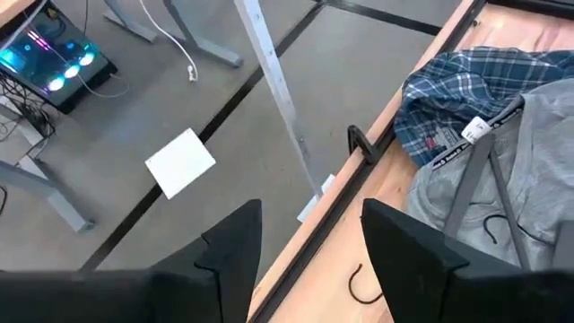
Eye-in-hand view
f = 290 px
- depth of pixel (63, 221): 1.539 metres.
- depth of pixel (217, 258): 0.062 metres.
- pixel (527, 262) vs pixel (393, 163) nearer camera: Pixel (527, 262).
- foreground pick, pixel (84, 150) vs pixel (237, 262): Pixel (237, 262).
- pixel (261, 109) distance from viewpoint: 1.599 metres.
